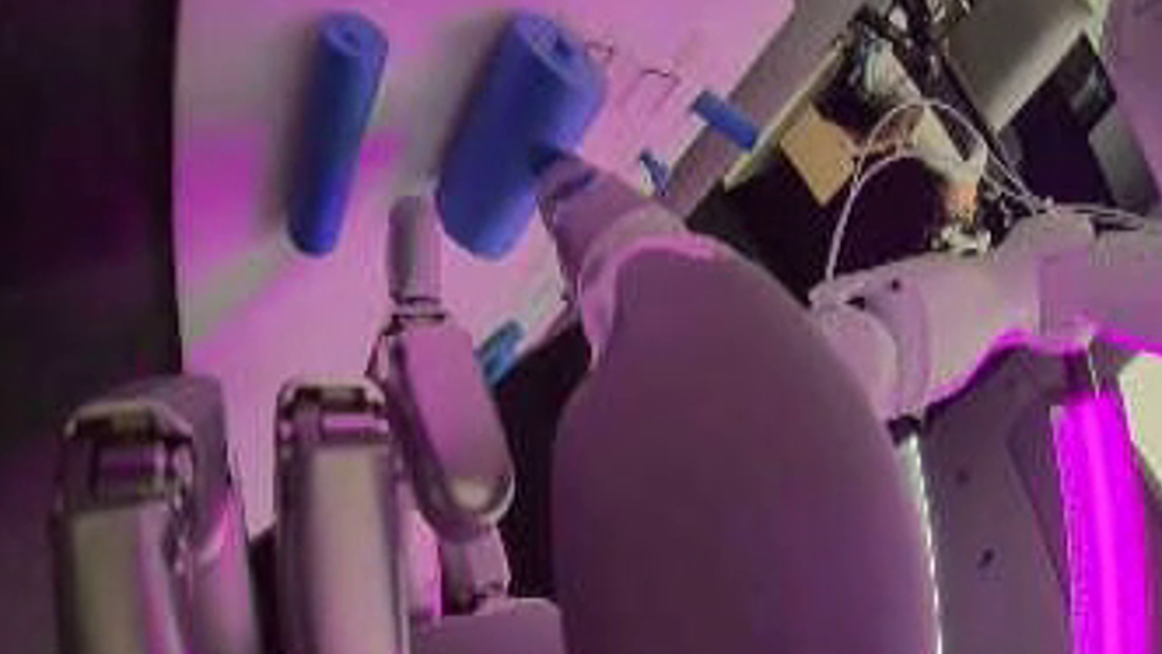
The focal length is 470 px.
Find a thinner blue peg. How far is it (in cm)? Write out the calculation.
Position in the image: (330, 127)
Edge pixels: (303, 254), (358, 16)
Span in the image = √((358 - 303)² + (254 - 16)²) = 244 px
Physical span ≈ 4.9 cm
Depth = focal length · physical span / span in the image = 470 · 4.9 / 244 = 9.4 cm
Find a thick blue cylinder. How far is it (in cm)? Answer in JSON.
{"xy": [516, 134], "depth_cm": 12.8}
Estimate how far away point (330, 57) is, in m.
0.079
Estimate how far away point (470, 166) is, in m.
0.140
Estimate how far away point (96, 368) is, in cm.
10.0
